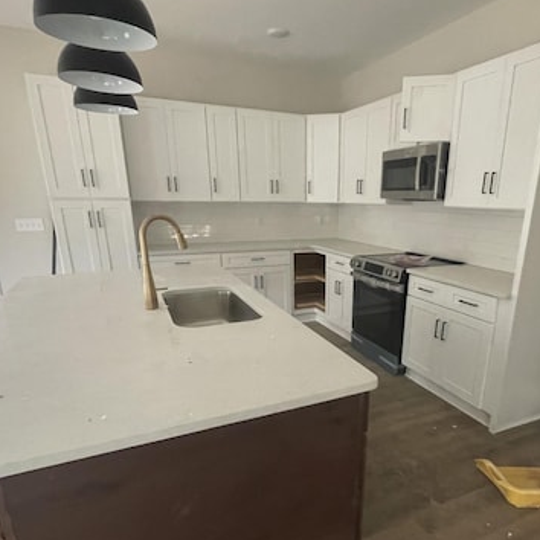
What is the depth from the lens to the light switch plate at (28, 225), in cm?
383.4
